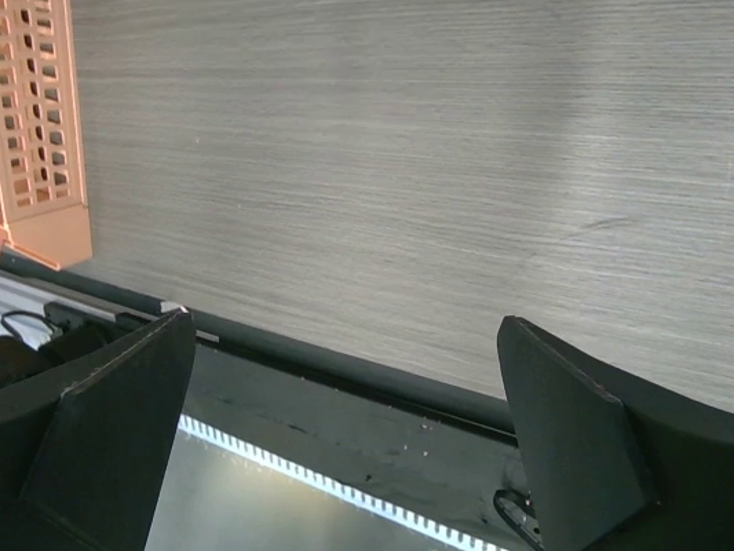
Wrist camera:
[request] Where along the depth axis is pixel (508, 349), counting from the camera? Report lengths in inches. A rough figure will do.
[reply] Roughly 6 inches.
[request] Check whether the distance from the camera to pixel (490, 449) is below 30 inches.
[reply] Yes
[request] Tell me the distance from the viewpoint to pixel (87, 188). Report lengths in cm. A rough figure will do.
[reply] Around 57 centimeters.
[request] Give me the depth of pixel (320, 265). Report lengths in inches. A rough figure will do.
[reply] Its depth is about 18 inches.
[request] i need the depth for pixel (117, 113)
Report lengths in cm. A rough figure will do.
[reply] 51 centimeters.
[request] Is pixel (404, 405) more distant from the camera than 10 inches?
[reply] Yes
